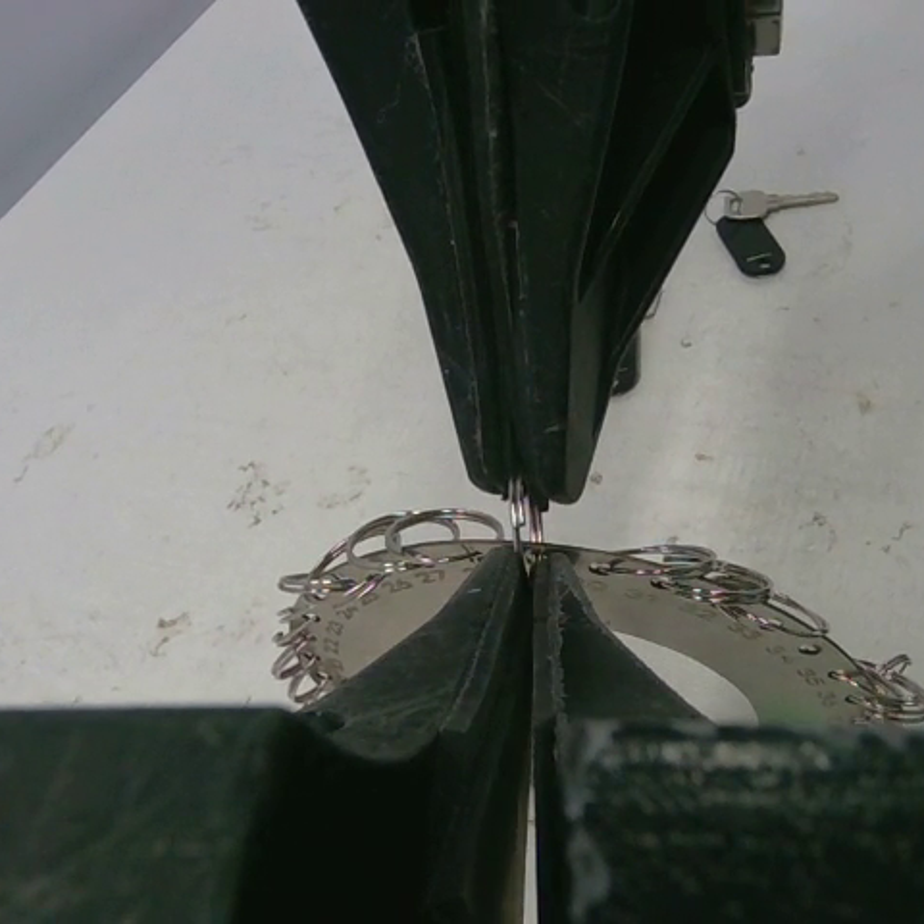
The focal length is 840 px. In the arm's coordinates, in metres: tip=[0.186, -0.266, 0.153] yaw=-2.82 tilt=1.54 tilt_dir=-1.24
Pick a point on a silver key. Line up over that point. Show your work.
Silver key: pixel (753, 203)
Going straight down, the gripper lands at: (649, 798)
Error right in the image ≈ 0.068 m
Error up in the image ≈ 0.273 m
Image right, in the arm's axes = (cos(yaw), sin(yaw)) = (cos(-2.82), sin(-2.82)) = (-0.949, -0.316)
Image up, in the arm's axes = (-sin(yaw), cos(yaw)) = (0.316, -0.949)
Move = error right * image right + error up * image up = 0.068 * (-0.949, -0.316) + 0.273 * (0.316, -0.949) = (0.022, -0.281) m
New position = tip + move = (0.186, -0.266) + (0.022, -0.281) = (0.208, -0.547) m
Length of the move = sqrt(0.022^2 + (-0.281)^2) = 0.282 m
Lined up before the move (within 0.02 m)? 0.282 >= 0.02, so no
